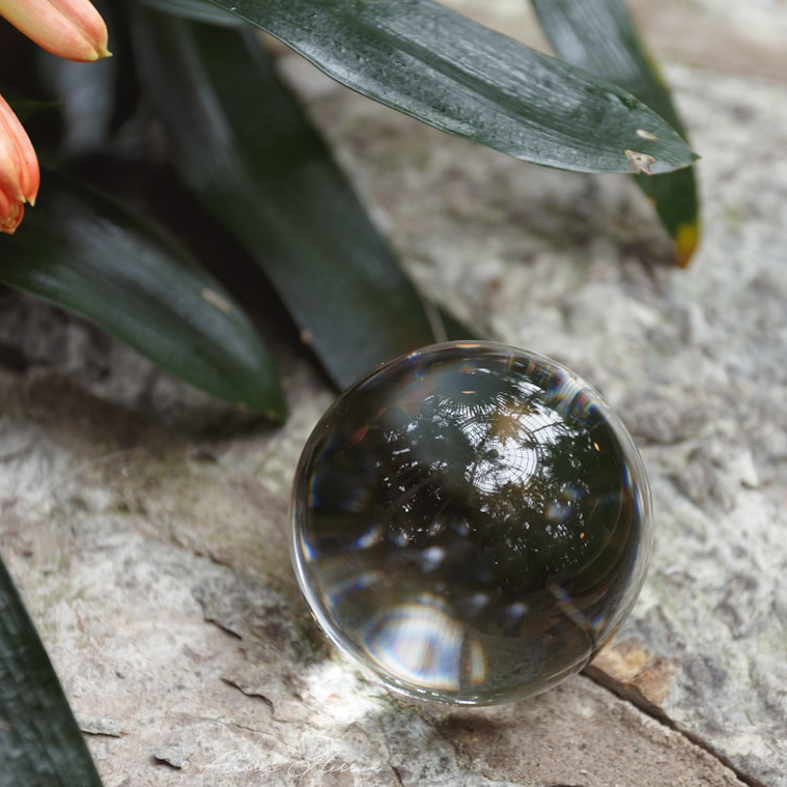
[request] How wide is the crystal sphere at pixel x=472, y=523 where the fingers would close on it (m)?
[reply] 0.075
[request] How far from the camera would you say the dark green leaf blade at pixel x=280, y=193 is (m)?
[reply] 0.405
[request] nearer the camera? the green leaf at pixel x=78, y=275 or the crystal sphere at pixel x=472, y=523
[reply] crystal sphere
